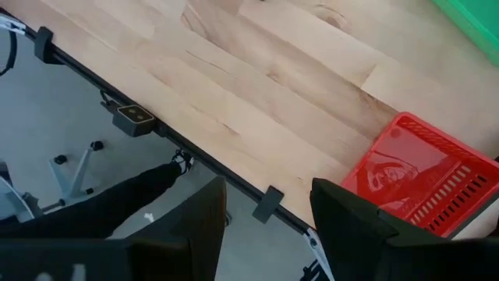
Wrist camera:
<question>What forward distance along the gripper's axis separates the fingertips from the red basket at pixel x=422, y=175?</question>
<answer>17.7 centimeters</answer>
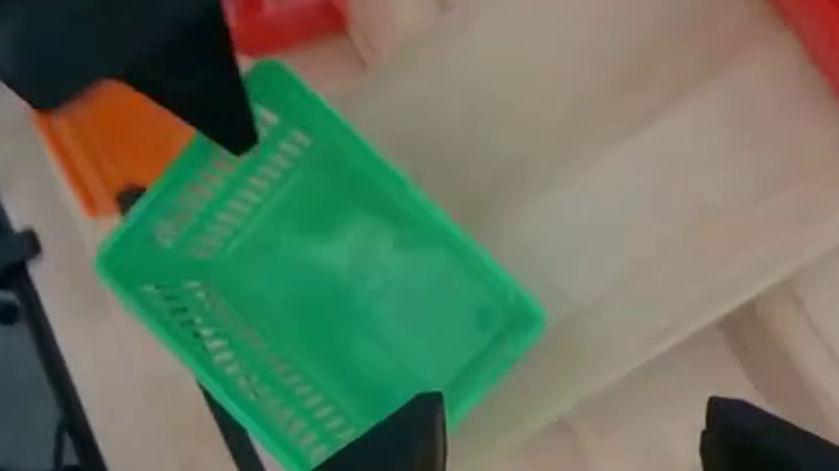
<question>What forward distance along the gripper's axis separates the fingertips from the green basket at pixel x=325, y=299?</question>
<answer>20.8 centimeters</answer>
